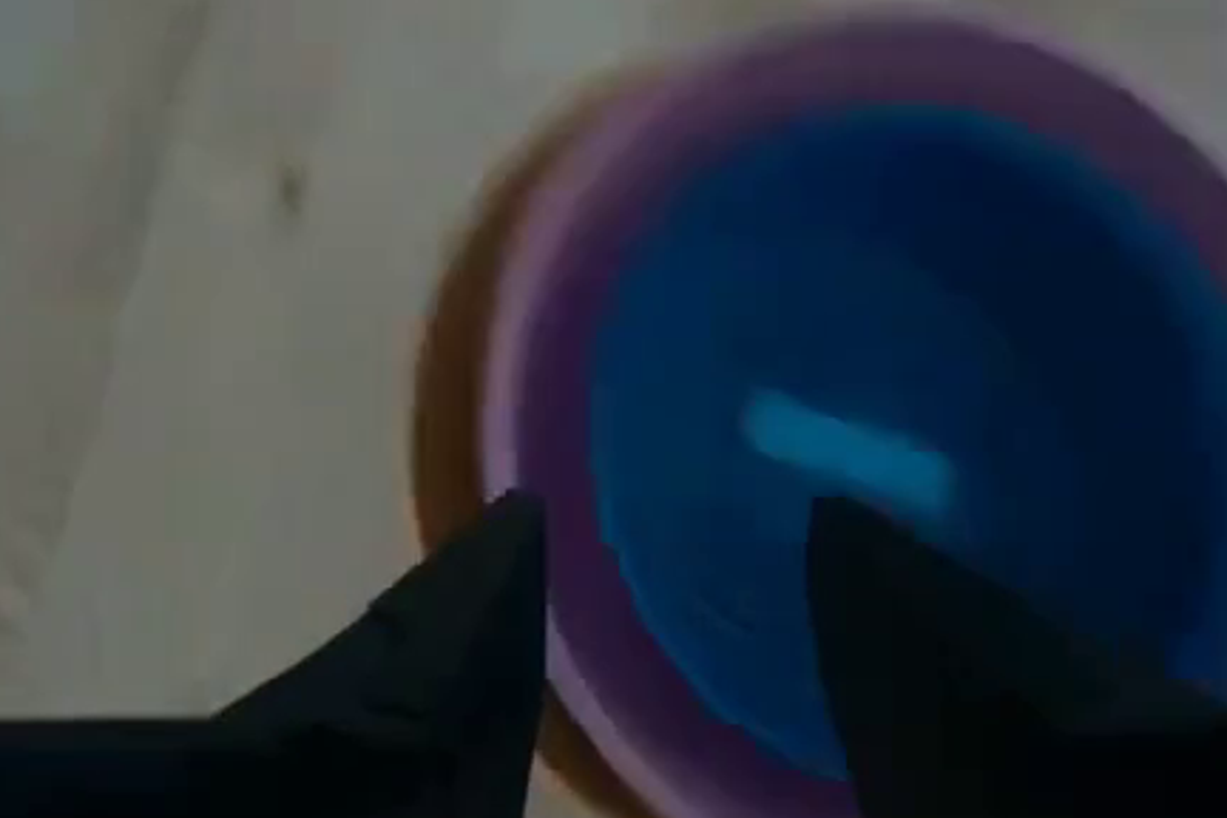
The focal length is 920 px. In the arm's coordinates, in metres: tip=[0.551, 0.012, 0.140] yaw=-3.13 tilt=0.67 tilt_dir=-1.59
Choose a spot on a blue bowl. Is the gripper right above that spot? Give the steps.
Blue bowl: at (1023, 345)
Where the gripper would land: (607, 606)
Offset right in the image ≈ 0.087 m
Offset up in the image ≈ 0.051 m
Image right, in the arm's axes = (cos(yaw), sin(yaw)) = (cos(-3.13), sin(-3.13)) = (-1.000, -0.012)
Image up, in the arm's axes = (-sin(yaw), cos(yaw)) = (0.012, -1.000)
Move = offset right × image right + offset up × image up = 0.087 × (-1.000, -0.012) + 0.051 × (0.012, -1.000) = (-0.086, -0.052) m
New position = tip + move = (0.551, 0.012) + (-0.086, -0.052) = (0.465, -0.040) m
Distance to move = √((-0.086)² + (-0.052)²) = 0.100 m
Lined up (within 0.02 m)? 0.100 ≥ 0.02, so no
